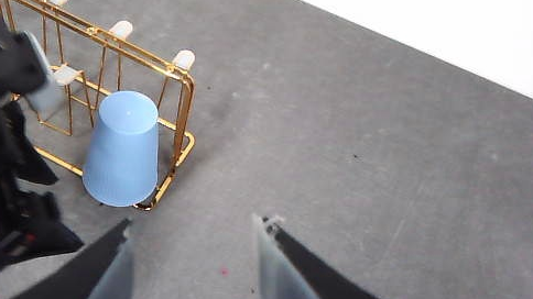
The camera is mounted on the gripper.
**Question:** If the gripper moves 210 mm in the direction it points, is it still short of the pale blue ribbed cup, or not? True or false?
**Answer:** True.

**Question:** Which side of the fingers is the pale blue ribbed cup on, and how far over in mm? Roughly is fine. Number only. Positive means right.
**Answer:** -78

